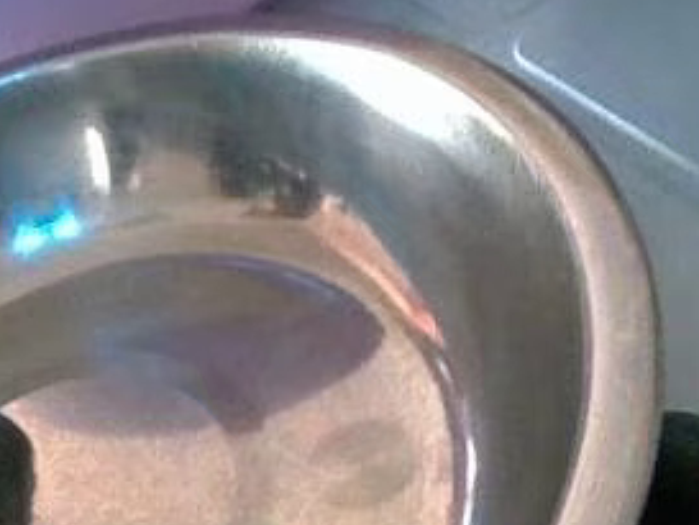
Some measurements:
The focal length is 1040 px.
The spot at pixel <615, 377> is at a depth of 7.9 cm.
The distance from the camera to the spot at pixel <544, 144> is 11.1 cm.
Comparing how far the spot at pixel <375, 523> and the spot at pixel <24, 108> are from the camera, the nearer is the spot at pixel <375, 523>.
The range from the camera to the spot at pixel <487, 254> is 11.6 cm.
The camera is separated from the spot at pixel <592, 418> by 7.6 cm.
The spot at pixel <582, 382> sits 8.4 cm from the camera.
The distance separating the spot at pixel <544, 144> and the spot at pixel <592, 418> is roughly 4.2 cm.
